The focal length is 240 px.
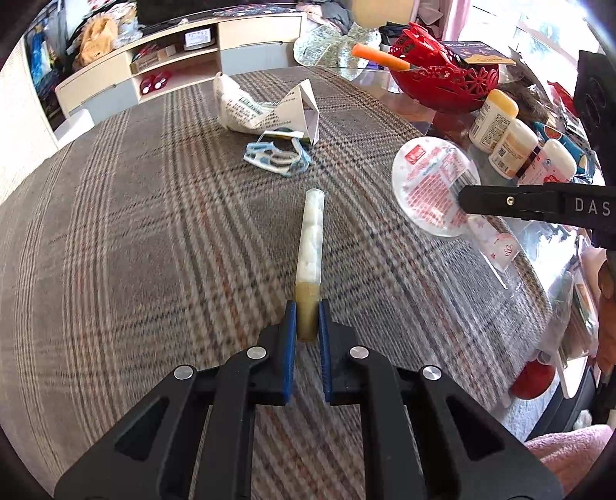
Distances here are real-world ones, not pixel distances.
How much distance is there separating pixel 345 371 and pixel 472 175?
5.69 inches

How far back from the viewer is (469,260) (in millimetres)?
161

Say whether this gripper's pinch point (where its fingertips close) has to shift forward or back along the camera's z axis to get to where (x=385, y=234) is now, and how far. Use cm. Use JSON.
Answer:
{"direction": "forward", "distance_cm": 3.6}

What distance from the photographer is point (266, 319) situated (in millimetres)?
129

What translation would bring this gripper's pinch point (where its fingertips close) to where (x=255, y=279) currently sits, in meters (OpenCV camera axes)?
(-0.032, -0.016, 0.010)

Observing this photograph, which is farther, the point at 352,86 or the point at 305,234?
the point at 352,86

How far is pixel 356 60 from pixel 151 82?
3.892ft

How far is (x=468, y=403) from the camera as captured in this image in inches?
1.86

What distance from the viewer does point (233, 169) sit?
0.188 m

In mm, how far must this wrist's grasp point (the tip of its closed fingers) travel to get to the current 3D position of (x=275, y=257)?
40

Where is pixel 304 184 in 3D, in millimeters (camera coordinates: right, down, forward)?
(-3, -50, 184)

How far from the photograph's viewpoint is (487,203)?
110 mm

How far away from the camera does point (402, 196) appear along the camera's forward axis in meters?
0.129

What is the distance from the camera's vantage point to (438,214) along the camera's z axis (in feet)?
0.422

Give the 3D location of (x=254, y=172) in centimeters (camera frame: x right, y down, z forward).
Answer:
(-4.5, -6.2, 18.7)

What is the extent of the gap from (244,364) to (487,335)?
16.8 cm

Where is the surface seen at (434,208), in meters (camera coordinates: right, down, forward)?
(0.076, -0.024, 0.129)

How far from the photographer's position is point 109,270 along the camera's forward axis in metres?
0.130

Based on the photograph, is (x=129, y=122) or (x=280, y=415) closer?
(x=280, y=415)

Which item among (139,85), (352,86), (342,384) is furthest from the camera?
(139,85)

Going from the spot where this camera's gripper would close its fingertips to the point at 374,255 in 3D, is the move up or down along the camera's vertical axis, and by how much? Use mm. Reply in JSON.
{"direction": "up", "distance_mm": 30}

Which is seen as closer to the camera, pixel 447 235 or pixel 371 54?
pixel 447 235

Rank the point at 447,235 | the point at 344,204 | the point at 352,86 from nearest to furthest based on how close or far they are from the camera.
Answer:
the point at 447,235 < the point at 344,204 < the point at 352,86

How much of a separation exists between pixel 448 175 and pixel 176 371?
0.174m

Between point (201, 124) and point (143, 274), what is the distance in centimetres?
18.4

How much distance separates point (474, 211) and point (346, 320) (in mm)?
105

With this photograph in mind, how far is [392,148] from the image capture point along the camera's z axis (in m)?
0.224
